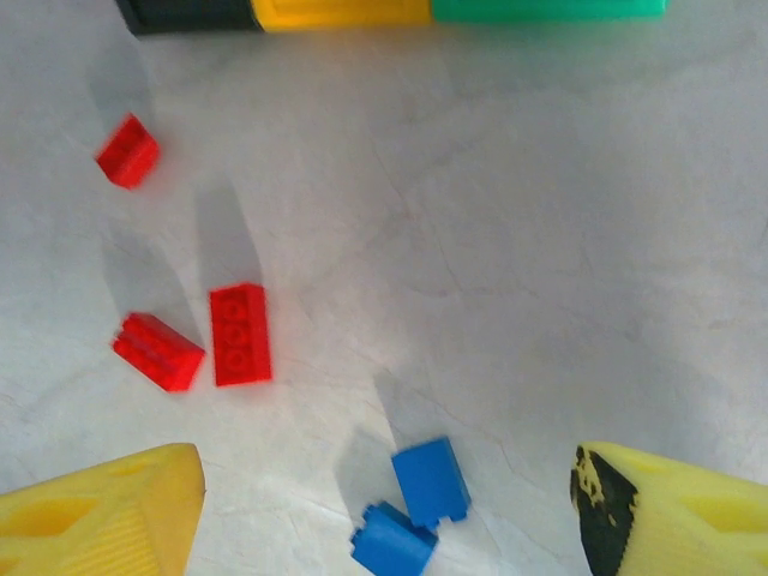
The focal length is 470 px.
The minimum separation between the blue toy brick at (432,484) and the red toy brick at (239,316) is 9 cm.
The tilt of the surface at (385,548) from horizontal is 0°.
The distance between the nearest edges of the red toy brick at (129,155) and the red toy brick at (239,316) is 13 cm.
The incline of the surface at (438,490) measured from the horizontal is 1°.
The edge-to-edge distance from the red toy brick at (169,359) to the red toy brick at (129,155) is 10 cm.
